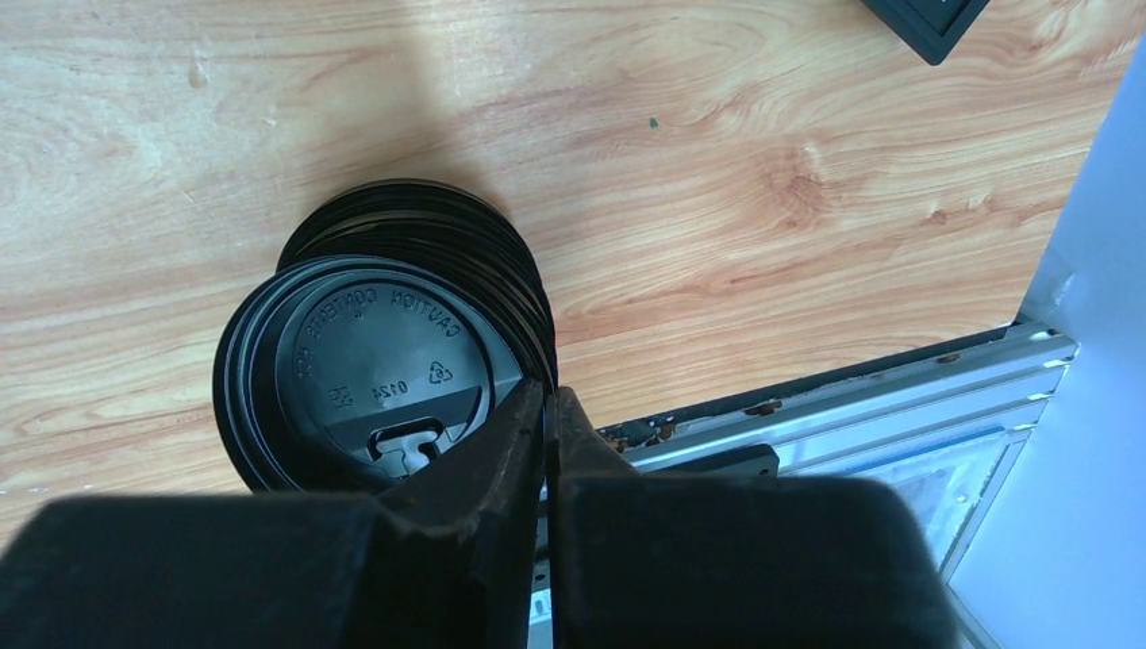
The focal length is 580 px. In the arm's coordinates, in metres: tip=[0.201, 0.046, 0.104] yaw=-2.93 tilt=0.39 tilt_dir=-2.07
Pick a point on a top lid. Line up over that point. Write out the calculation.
Top lid: at (385, 365)
Going straight down, the gripper lands at: (533, 361)
Offset right in the picture ≈ -0.040 m
Offset up in the picture ≈ -0.001 m
Picture right, in the arm's axes = (cos(yaw), sin(yaw)) = (cos(-2.93), sin(-2.93)) = (-0.978, -0.210)
Picture up, in the arm's axes = (-sin(yaw), cos(yaw)) = (0.210, -0.978)
Move = offset right · picture right + offset up · picture up = -0.040 · (-0.978, -0.210) + (-0.001) · (0.210, -0.978) = (0.039, 0.009) m
Target = tip + move = (0.201, 0.046) + (0.039, 0.009) = (0.240, 0.055) m
Distance to move = √(0.039² + 0.009²) = 0.040 m
Lined up to begin with (within 0.02 m)? 0.040 ≥ 0.02, so no
